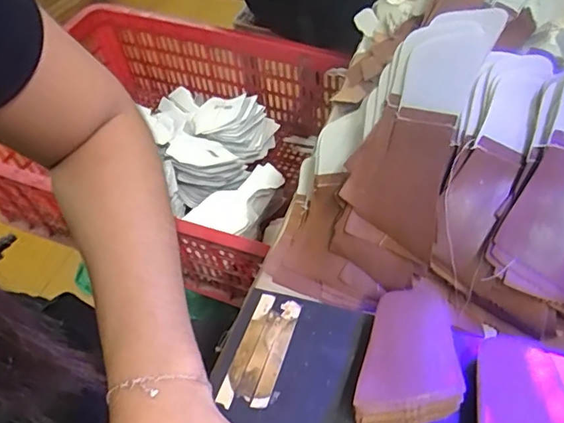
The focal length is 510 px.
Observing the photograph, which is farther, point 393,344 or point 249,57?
point 249,57

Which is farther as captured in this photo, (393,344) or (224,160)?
(224,160)

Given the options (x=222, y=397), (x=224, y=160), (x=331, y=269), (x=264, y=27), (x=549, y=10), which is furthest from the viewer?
(x=264, y=27)

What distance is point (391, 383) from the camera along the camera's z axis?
29.1 cm

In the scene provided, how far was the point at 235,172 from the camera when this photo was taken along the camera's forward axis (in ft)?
2.85

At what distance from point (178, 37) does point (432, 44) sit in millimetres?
725

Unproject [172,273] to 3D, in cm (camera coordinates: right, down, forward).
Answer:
(-6.8, 3.9, 32.6)

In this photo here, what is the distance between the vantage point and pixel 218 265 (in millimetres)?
742

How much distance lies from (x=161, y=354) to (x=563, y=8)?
48.0 centimetres

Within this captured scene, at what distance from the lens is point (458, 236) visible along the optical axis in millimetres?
343

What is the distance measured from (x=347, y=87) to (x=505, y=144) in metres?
0.23

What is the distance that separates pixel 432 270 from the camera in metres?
0.35

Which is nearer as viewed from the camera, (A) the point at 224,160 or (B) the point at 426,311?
(B) the point at 426,311

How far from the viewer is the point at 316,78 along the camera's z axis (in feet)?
3.01

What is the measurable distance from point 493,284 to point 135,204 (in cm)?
24.2

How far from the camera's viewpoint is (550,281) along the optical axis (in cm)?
31.8

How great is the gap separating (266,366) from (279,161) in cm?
68.5

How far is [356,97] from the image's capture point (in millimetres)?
506

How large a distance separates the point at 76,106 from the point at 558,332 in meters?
0.34

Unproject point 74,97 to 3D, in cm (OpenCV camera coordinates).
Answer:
(-12.4, -6.8, 32.9)

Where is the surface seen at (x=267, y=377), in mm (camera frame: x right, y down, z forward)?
(-9, 106, 321)

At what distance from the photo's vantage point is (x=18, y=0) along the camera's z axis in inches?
11.28

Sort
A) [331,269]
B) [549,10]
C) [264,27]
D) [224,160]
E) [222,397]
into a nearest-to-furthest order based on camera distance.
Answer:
[222,397] < [331,269] < [549,10] < [224,160] < [264,27]
